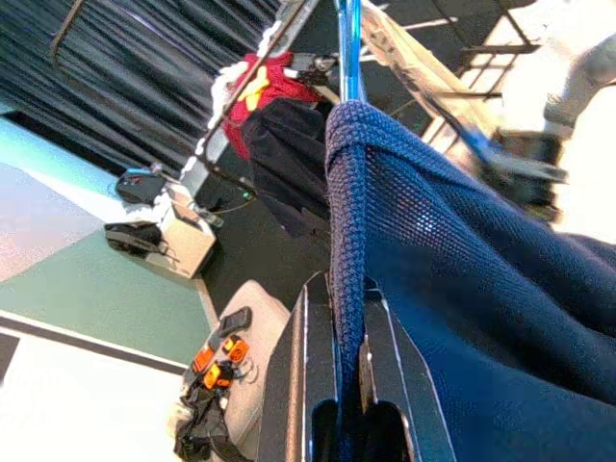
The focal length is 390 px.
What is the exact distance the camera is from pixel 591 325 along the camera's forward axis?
14.7 centimetres

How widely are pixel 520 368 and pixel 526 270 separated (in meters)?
0.029

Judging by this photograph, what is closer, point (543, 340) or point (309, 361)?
point (309, 361)

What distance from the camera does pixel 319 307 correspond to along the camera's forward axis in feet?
0.261

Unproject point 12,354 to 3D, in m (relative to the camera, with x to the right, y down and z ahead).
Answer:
(-0.904, 0.380, 1.178)

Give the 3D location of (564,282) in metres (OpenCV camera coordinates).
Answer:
(0.079, 0.017, 0.121)

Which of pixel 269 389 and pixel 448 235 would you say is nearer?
pixel 269 389

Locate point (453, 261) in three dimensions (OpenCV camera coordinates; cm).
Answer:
(3.7, 0.8, 10.2)

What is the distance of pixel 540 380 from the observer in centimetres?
10.5

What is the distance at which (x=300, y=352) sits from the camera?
0.070 meters

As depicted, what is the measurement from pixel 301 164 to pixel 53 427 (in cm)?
100.8

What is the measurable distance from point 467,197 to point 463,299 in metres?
0.028

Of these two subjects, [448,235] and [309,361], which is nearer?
[309,361]

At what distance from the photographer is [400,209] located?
93mm

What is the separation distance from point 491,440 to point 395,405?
4.8 centimetres

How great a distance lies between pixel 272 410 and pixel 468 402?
58 millimetres

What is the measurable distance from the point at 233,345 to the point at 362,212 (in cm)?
131.5

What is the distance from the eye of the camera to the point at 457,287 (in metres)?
0.105

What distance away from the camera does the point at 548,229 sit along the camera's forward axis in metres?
0.115

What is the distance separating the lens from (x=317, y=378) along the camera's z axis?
0.215 feet

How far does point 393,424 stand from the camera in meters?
0.063
